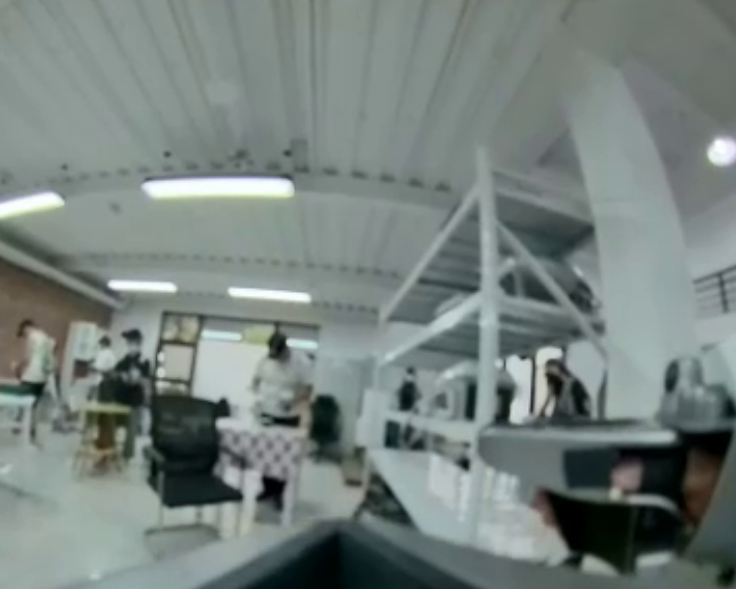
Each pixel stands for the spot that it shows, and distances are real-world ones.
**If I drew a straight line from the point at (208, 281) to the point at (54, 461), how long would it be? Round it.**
316 centimetres

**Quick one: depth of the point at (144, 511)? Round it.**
162 centimetres

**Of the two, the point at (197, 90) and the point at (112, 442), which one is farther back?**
The point at (112, 442)

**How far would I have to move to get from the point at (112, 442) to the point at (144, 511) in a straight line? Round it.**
100 centimetres

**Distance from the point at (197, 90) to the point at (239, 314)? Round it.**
372 centimetres

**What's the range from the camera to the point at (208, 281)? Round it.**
441 centimetres

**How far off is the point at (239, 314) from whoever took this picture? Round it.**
491 centimetres

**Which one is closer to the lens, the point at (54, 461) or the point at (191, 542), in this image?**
The point at (191, 542)

